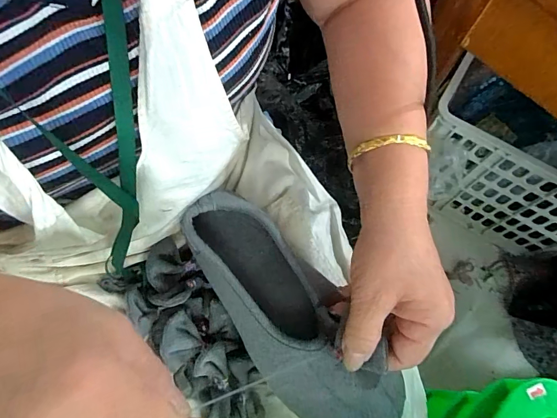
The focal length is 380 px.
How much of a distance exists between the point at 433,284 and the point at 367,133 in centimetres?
11.6

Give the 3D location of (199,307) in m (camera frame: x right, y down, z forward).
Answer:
(-0.072, 0.089, 0.341)

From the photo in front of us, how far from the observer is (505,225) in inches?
32.08

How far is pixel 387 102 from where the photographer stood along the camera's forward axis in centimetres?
28.1

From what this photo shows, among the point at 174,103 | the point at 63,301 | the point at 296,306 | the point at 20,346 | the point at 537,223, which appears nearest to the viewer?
the point at 20,346

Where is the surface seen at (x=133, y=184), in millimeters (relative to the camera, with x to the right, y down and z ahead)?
(-91, -15, 237)

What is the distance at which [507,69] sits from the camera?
44.0 centimetres

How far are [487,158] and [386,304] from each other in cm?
56.0

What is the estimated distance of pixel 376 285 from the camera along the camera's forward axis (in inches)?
9.77

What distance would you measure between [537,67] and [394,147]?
26.0 centimetres

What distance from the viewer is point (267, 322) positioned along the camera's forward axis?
293mm

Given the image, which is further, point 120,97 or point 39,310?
point 120,97

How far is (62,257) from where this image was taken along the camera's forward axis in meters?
0.302

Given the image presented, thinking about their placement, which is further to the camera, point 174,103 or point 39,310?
point 174,103

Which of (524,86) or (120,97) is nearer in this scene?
(120,97)

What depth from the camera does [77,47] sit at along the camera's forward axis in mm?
183

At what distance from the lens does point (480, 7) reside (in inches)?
16.41

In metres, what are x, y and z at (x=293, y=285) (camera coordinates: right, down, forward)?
(0.013, 0.067, 0.331)

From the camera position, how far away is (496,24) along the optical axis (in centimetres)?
41.7

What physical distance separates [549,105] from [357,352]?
355mm

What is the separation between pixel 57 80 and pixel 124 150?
48 mm

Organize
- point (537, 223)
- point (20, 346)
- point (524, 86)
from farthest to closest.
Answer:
point (537, 223) → point (524, 86) → point (20, 346)

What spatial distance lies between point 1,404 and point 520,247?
3.101 feet
